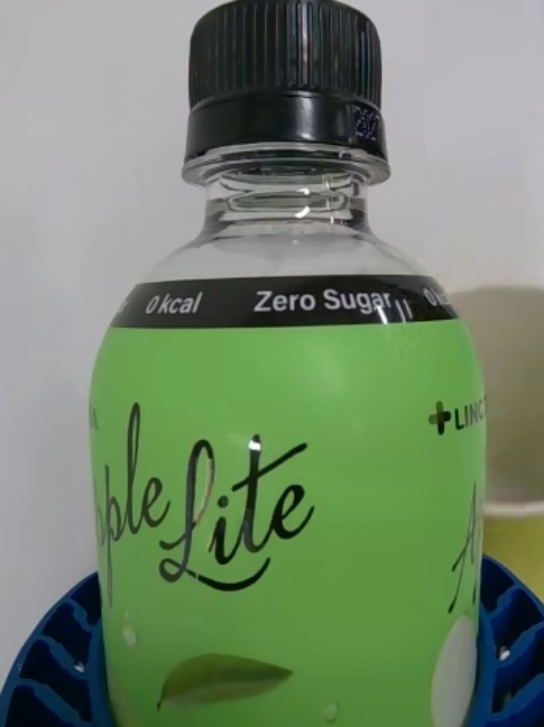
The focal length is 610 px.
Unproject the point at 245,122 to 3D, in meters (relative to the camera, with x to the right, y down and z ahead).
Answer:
(-0.004, -0.035, 0.088)

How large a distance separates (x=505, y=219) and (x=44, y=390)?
0.40 meters

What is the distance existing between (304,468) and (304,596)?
1.6 centimetres

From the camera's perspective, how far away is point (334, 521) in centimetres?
7.6

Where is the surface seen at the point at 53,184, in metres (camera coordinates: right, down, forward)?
(-0.106, -0.087, 0.300)

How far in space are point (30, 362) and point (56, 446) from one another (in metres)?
0.05

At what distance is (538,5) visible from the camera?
451 millimetres

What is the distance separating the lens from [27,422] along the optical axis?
12.74 inches

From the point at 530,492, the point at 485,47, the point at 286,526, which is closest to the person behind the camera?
the point at 286,526

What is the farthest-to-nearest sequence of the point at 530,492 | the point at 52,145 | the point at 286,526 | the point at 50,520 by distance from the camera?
the point at 530,492, the point at 50,520, the point at 52,145, the point at 286,526

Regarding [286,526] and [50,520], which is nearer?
[286,526]

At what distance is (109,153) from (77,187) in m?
0.02

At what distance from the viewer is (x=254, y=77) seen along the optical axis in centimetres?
8.8

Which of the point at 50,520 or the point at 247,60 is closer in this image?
the point at 247,60

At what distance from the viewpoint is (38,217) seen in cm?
30.1

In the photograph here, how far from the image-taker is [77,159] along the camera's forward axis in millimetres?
303

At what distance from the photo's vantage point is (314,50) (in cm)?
8.8

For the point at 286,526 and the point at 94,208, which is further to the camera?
the point at 94,208

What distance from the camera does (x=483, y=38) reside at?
0.43m

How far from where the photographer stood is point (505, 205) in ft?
1.69

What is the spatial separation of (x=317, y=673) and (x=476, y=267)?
1.615 feet

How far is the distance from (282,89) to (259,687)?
8.1 centimetres

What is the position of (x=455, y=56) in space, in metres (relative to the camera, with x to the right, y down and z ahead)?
(0.130, -0.217, 0.425)
